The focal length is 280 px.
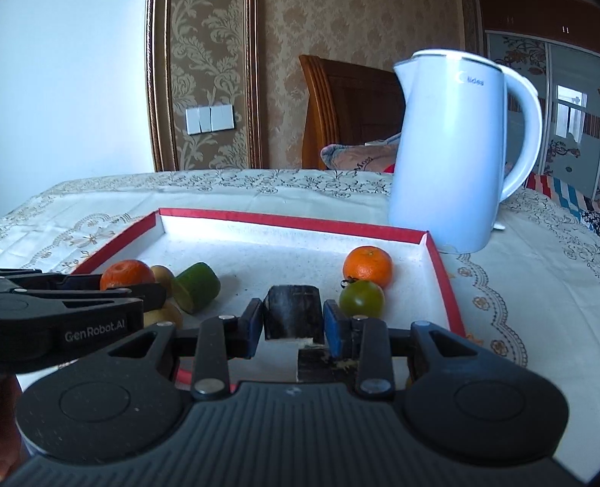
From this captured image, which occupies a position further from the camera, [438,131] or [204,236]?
[204,236]

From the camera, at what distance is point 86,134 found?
703 millimetres

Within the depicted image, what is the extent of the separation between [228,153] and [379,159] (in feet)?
1.85

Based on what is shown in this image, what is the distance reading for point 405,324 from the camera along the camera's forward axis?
0.20m

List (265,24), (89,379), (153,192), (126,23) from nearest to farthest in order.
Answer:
(89,379), (153,192), (126,23), (265,24)

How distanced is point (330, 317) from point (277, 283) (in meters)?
0.14

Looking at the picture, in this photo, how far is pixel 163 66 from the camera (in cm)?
70.1

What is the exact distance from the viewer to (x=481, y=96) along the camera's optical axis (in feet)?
0.74

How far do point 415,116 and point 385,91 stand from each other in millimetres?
1249

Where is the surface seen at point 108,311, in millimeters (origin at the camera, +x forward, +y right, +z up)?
(95, -78, -29)

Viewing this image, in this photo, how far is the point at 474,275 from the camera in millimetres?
258

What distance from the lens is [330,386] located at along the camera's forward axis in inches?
2.26

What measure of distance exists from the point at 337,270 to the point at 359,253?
0.04 metres

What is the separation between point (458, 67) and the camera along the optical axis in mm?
222

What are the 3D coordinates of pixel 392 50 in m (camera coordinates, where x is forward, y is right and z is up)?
(1.333, 0.561, 1.144)

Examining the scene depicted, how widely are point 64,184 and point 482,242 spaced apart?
0.98m

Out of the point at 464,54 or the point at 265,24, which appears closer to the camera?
the point at 464,54

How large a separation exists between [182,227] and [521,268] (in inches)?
16.37

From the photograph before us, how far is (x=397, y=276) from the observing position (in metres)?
0.26

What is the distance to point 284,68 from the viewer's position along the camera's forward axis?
3.340 ft

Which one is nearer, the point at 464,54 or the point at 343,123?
the point at 464,54

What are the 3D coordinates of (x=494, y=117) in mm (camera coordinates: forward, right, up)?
(237, 218, 137)

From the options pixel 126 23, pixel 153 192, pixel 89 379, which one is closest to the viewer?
pixel 89 379
